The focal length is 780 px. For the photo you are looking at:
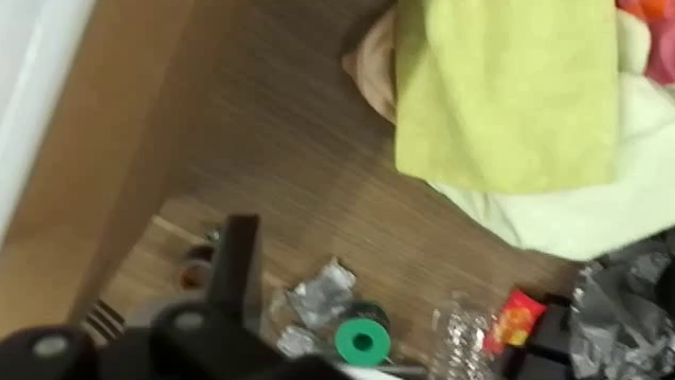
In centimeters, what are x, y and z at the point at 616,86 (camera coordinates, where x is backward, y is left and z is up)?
(-51.9, -18.7, 7.0)

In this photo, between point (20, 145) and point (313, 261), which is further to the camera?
point (313, 261)

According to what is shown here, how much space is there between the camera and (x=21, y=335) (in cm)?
10.8

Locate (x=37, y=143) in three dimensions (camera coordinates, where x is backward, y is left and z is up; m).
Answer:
(-0.295, 0.115, 0.018)

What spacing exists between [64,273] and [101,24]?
0.145 meters

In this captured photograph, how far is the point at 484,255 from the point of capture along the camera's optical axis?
2.263 ft

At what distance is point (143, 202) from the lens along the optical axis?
1.735ft

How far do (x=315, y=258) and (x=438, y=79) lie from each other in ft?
0.710

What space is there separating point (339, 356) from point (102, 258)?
31.4 centimetres

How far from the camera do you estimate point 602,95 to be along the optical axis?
0.521m

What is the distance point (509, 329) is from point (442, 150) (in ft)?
0.663

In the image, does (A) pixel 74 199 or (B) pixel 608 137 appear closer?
(A) pixel 74 199

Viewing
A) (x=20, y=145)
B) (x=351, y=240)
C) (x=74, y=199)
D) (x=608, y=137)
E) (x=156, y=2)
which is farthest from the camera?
(x=351, y=240)

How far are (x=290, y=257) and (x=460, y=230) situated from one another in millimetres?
154

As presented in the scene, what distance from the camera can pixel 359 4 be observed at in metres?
0.609

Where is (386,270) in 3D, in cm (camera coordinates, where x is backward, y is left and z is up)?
(-70.3, -4.4, -7.1)

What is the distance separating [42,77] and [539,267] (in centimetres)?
51.2

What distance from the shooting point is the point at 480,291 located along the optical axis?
0.704 metres

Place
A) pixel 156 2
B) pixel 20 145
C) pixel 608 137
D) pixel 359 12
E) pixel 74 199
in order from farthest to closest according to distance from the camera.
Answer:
pixel 359 12, pixel 608 137, pixel 74 199, pixel 156 2, pixel 20 145

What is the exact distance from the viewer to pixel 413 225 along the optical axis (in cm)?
68.4

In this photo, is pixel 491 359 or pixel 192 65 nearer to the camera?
pixel 192 65

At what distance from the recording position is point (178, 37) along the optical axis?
0.363 m

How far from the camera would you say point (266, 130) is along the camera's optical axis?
659 mm
